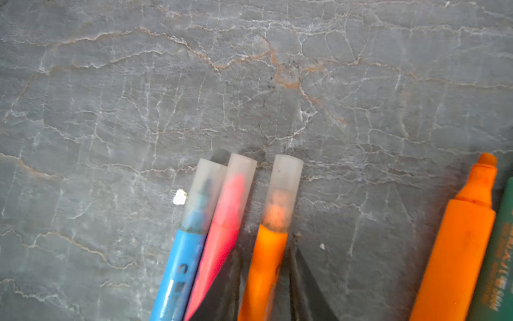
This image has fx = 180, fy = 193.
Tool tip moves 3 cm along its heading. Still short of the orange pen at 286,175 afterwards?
no
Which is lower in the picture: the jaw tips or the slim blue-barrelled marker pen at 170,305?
the slim blue-barrelled marker pen at 170,305
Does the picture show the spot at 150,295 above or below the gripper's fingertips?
below
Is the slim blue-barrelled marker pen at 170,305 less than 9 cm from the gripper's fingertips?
yes
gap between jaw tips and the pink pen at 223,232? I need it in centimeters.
2.3 cm
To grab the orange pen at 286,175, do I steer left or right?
right
